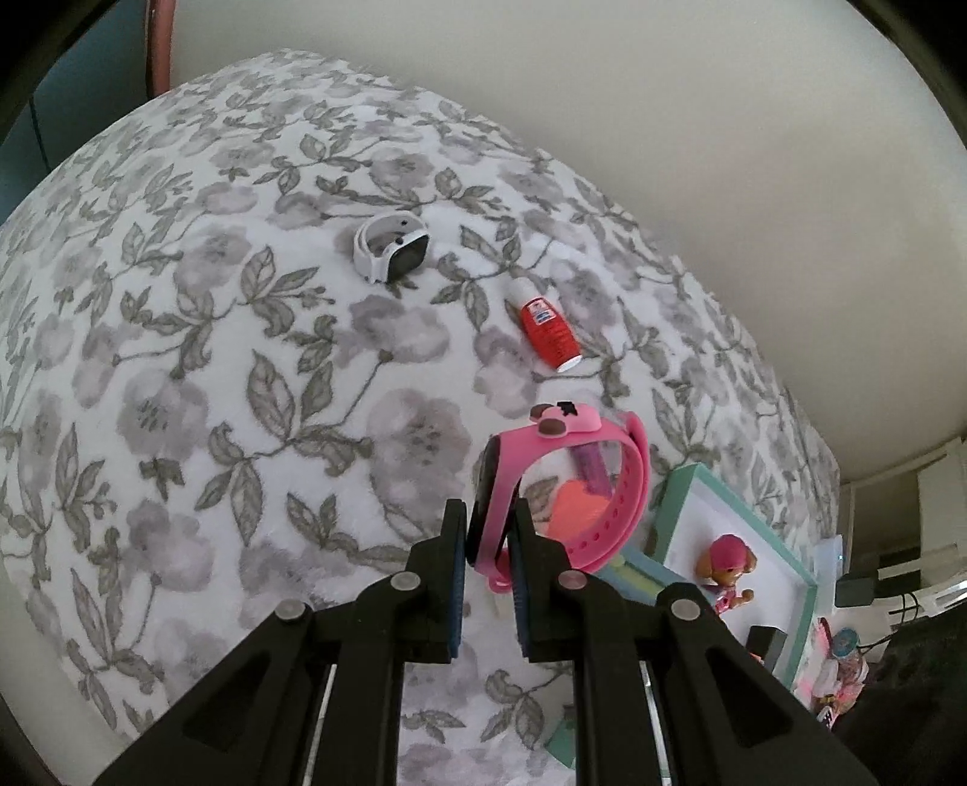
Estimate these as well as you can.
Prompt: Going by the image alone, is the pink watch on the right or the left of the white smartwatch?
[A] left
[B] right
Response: [B] right

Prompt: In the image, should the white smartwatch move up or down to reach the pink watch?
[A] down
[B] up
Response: [A] down

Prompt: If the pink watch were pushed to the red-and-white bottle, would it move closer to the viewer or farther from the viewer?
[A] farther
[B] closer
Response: [A] farther

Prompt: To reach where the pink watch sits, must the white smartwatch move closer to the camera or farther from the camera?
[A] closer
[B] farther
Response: [A] closer

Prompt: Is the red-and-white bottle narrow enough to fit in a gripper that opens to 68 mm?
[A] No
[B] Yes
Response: [B] Yes

